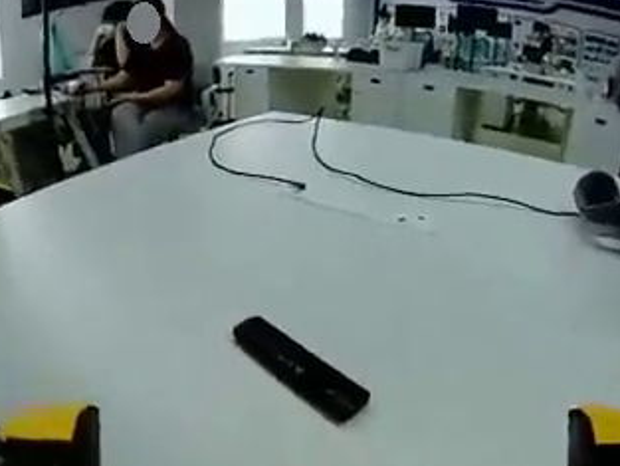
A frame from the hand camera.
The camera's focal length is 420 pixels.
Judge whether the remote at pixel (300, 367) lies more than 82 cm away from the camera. no
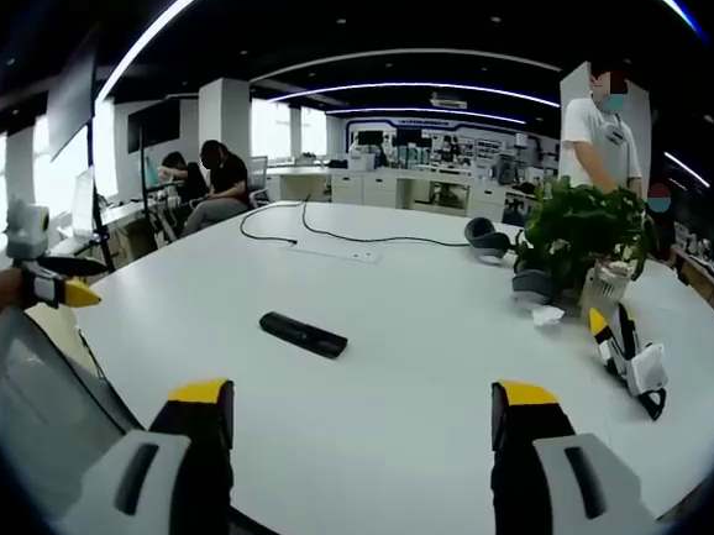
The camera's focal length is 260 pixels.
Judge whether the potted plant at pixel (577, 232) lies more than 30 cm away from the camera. yes
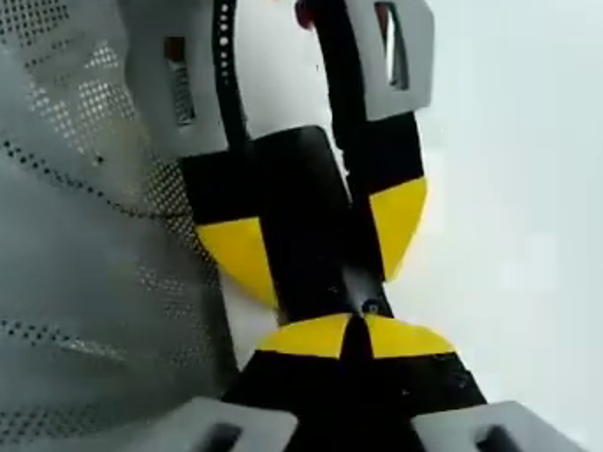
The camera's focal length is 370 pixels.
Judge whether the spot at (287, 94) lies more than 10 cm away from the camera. yes
